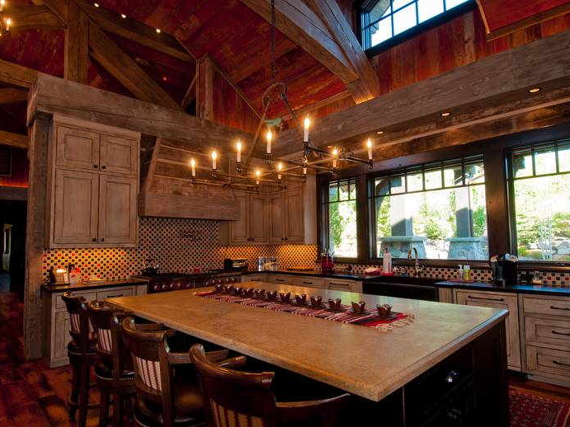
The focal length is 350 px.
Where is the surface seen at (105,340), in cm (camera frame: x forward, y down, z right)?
(213, 78, -110)

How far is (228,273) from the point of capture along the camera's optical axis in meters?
5.61

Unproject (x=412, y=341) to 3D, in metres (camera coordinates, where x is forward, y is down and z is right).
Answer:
(1.61, 0.59, 0.58)

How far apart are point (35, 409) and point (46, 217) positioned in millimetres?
2148

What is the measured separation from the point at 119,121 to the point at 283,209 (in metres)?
3.12

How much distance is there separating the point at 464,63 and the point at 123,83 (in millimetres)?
5242

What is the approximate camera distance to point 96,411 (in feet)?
9.53

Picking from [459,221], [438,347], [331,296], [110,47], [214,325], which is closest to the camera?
[438,347]

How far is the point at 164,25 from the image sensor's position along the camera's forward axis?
554 cm

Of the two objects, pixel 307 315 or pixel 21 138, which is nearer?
pixel 307 315

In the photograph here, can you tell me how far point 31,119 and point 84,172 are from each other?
0.93m

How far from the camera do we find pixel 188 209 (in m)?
5.21

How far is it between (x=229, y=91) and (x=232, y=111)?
39 centimetres

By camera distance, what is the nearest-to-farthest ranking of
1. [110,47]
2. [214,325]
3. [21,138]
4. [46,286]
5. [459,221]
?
[214,325], [46,286], [459,221], [110,47], [21,138]

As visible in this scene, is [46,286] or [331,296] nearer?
[331,296]

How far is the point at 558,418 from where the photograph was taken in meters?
2.75

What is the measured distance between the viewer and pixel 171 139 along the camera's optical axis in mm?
5166

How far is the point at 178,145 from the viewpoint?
5.37 meters

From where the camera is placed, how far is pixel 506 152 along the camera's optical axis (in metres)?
4.33

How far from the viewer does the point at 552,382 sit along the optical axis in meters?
3.42

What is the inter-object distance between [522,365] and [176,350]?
3.37 meters

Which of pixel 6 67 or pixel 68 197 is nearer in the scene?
pixel 68 197

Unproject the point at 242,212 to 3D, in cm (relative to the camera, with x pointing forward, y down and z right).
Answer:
(632, -2, -78)
